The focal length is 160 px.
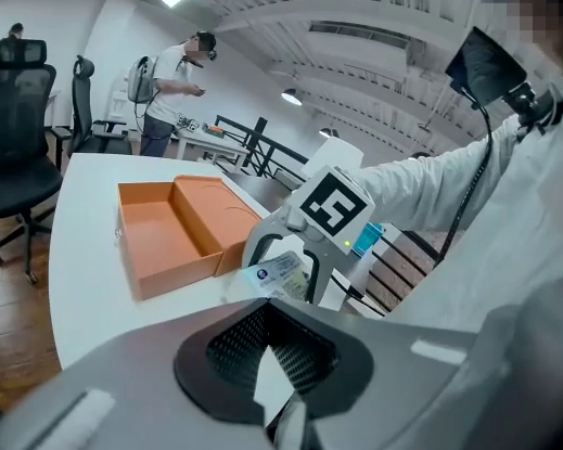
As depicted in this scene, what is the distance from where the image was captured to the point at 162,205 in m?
0.330

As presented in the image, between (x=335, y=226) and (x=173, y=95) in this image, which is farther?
(x=173, y=95)

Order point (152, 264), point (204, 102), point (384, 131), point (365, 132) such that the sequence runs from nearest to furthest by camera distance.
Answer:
point (152, 264) < point (204, 102) < point (384, 131) < point (365, 132)

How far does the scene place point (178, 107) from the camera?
40.57 inches

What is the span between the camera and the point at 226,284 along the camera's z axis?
0.896ft

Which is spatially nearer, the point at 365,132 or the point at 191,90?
the point at 191,90

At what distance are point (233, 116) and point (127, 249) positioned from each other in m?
4.540

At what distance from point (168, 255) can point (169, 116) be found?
138.9 cm

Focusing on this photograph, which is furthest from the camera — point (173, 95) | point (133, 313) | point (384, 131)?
point (384, 131)

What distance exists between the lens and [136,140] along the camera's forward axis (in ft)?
7.242

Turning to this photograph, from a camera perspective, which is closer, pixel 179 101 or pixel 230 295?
pixel 230 295

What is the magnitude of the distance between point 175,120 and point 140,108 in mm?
2173

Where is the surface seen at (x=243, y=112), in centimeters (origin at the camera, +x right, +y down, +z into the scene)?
(-92.4, -297.7, 370.7)

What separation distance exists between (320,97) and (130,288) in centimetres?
574.9

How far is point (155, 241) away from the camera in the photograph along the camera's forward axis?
0.251 metres

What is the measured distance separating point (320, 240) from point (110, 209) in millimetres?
415

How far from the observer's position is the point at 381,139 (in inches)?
171.78

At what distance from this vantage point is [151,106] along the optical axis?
0.874 metres

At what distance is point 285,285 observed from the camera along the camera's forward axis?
0.231 metres

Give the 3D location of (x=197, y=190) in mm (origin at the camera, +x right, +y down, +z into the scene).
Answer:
(-193, -82, 344)

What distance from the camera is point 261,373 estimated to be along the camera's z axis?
17.7 centimetres

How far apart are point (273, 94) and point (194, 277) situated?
5.284m

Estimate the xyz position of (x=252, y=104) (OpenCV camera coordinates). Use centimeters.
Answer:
(-70.0, -322.4, 373.0)
